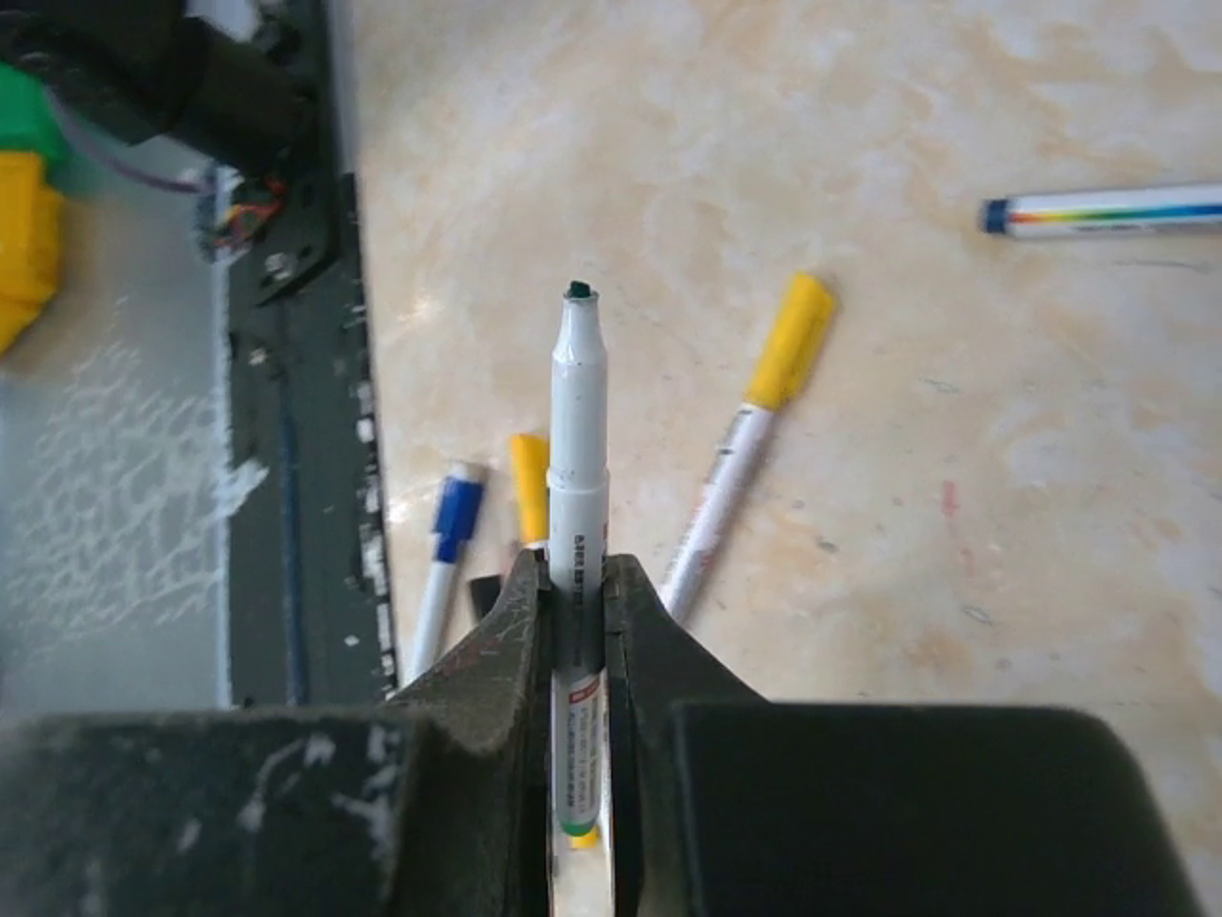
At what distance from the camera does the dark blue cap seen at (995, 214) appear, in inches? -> 7.6 in
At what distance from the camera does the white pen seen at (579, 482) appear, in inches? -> 4.6 in
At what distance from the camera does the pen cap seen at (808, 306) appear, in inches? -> 8.6 in
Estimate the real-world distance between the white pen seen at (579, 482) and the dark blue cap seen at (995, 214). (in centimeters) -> 14.6 cm
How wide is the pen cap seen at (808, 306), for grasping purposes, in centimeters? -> 1.6 cm
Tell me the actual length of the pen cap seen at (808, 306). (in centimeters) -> 4.1 cm
